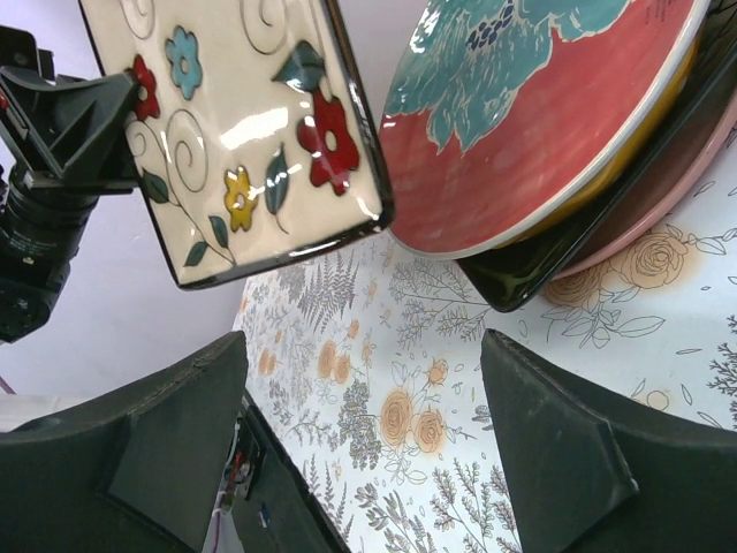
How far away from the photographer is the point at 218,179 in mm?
240

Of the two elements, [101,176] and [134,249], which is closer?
[101,176]

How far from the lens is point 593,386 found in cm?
9.5

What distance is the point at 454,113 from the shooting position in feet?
0.917

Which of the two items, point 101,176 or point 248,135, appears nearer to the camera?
point 248,135

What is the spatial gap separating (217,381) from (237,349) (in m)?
0.019

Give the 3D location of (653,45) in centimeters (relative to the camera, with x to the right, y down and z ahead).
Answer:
(10.1, -8.4, 15.9)

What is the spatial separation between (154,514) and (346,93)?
0.459 ft

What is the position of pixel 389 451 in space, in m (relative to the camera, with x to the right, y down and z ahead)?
(0.015, 0.124, 0.331)

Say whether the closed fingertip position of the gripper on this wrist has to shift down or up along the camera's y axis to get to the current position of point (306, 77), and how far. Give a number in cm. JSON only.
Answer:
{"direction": "up", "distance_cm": 9.9}

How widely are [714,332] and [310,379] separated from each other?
38.2 cm

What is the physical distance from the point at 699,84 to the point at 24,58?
43.8cm

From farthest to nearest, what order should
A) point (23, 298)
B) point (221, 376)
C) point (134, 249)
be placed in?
point (134, 249) > point (23, 298) > point (221, 376)

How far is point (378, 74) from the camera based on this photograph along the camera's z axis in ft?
1.793

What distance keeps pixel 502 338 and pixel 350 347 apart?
1.002 feet

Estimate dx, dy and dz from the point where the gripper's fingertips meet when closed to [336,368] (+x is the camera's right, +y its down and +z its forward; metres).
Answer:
(-0.030, 0.065, 0.294)

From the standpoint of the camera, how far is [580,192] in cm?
18.3

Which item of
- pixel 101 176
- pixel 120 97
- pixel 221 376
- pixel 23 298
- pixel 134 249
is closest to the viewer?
pixel 221 376

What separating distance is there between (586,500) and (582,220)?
0.150m

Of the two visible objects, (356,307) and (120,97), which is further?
(356,307)

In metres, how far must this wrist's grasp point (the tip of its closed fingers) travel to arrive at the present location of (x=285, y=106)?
0.107

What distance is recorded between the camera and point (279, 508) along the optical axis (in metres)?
0.470

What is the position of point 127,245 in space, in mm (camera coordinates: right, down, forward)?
(-441, -65, 820)

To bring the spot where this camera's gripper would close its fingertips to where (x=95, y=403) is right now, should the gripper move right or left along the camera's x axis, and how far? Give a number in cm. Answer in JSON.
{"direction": "left", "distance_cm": 5.2}

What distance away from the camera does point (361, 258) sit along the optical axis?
459 mm

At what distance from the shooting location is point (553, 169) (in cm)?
19.2

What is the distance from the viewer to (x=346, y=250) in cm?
50.0
